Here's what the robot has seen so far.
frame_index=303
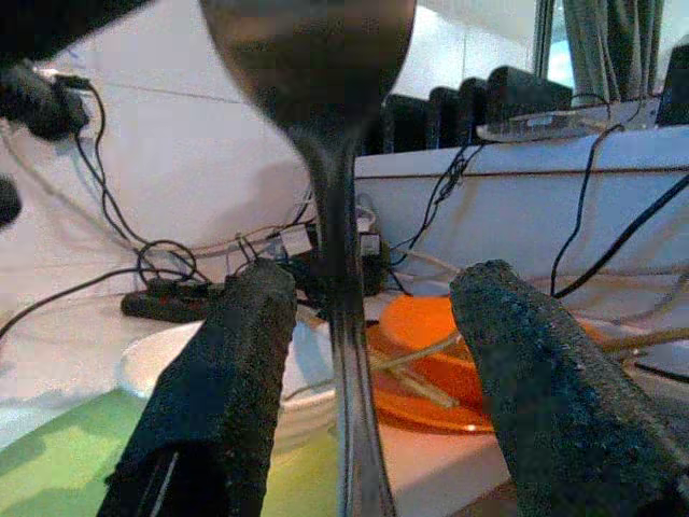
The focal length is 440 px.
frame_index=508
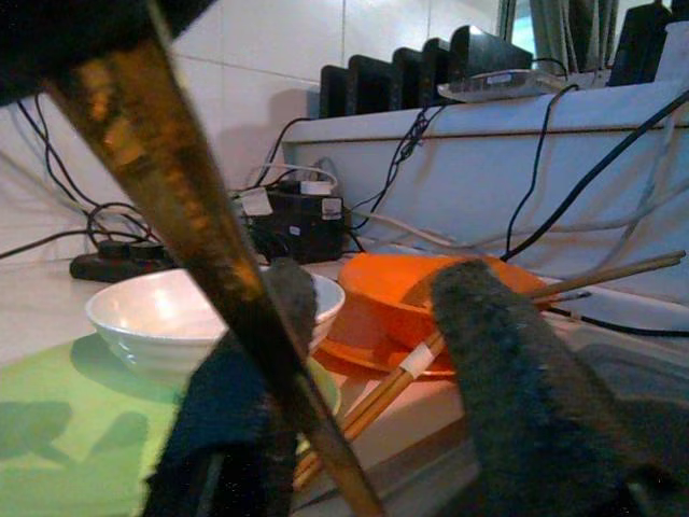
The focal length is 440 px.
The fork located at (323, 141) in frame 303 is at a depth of nine centimetres.
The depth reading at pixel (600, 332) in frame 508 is forty-one centimetres.
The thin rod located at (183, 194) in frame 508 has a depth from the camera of five centimetres.
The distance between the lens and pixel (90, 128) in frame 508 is five centimetres.
